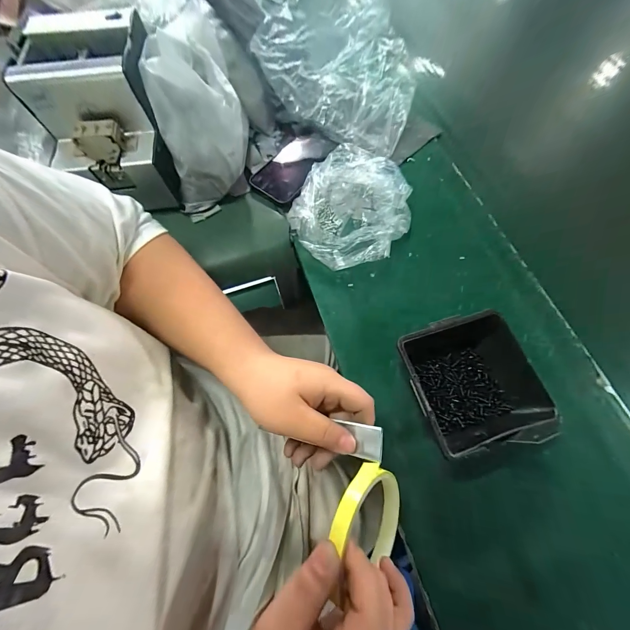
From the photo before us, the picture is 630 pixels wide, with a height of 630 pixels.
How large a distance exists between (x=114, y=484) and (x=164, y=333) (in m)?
0.130

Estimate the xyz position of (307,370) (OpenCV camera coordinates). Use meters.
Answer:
(-0.006, 0.047, 0.238)

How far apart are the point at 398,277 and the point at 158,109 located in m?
0.349

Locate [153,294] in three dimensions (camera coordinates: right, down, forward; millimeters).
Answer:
(-154, -19, 265)

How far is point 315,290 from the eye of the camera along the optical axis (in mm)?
368

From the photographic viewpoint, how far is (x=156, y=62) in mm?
323

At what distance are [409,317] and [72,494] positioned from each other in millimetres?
339

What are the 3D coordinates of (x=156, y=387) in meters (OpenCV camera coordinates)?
(-0.135, 0.062, 0.238)

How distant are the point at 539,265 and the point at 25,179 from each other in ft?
2.438

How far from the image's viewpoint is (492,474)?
285mm

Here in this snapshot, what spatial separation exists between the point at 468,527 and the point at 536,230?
0.490 metres

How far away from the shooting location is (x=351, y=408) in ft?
0.759

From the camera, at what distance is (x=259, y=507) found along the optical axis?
0.966ft

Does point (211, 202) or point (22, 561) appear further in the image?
point (211, 202)

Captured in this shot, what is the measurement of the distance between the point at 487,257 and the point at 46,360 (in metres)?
0.466

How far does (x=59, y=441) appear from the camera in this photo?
16.3cm

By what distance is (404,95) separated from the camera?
0.491 meters

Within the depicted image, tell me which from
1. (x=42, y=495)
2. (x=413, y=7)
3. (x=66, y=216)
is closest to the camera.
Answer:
(x=42, y=495)

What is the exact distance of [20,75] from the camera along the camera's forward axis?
29.9cm

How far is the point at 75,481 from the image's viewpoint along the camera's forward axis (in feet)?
0.549

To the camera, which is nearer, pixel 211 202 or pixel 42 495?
pixel 42 495

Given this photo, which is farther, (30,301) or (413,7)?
(413,7)

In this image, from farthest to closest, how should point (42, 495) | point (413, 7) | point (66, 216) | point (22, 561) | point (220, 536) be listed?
point (413, 7), point (220, 536), point (66, 216), point (42, 495), point (22, 561)
